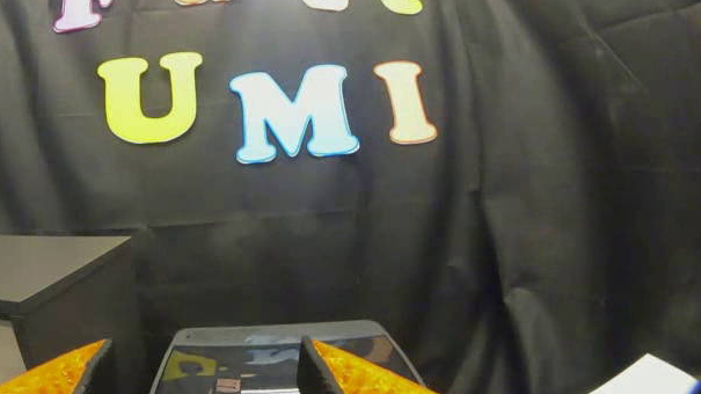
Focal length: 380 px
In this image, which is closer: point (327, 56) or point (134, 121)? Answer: Point (134, 121).
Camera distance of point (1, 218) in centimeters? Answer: 73.9 cm.
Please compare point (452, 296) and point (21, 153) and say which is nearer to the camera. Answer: Point (21, 153).
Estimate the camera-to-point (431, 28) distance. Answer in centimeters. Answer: 122.9 cm.
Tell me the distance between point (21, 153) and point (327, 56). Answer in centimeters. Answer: 99.8 cm.
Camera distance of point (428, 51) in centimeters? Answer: 121.4 cm.
